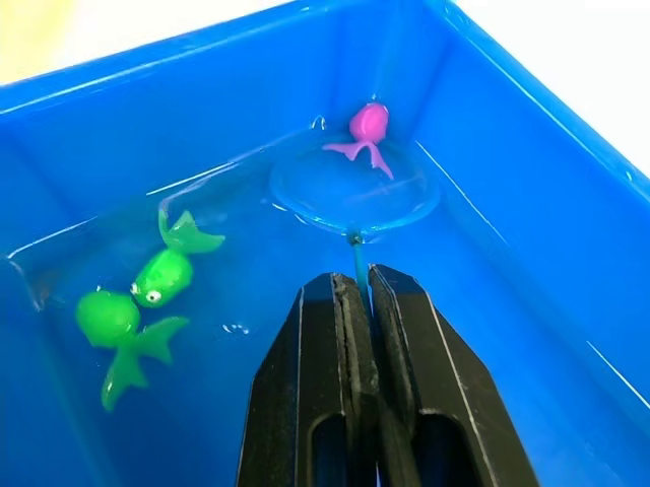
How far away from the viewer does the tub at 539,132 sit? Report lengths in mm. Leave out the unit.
139
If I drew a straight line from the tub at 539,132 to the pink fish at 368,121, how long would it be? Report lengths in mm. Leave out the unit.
73
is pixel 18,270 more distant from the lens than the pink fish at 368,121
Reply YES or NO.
NO
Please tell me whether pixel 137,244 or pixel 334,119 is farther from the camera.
pixel 334,119
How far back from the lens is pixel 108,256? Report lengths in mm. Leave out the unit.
153
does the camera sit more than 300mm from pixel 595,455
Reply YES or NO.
NO
